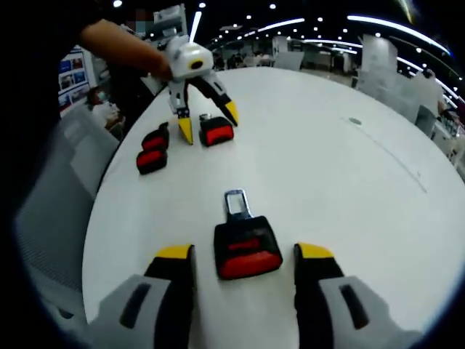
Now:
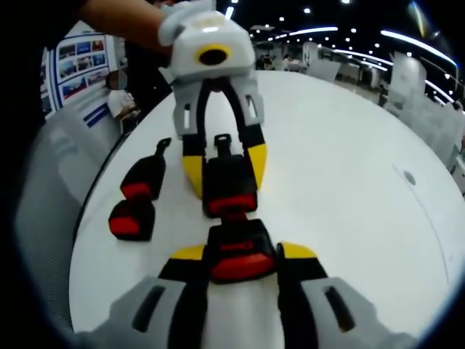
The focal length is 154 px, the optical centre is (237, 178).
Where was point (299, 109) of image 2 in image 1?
[261, 92]
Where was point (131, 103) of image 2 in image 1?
[115, 116]
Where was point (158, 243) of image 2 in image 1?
[171, 168]
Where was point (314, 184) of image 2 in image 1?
[267, 126]
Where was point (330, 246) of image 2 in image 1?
[281, 150]
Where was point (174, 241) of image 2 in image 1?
[182, 163]
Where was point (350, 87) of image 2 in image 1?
[323, 74]
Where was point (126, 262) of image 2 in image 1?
[147, 186]
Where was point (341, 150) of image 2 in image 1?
[290, 110]
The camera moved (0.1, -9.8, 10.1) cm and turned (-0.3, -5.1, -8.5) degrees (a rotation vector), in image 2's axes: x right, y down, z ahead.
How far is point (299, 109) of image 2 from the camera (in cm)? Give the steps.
Same point in image 1: (261, 92)
Lens distortion: too large to triangulate
Depth by eye ≈ 37.0 cm
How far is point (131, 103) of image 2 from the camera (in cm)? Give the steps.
Same point in image 1: (115, 116)
Lens distortion: too large to triangulate
Depth by eye ≈ 127.3 cm
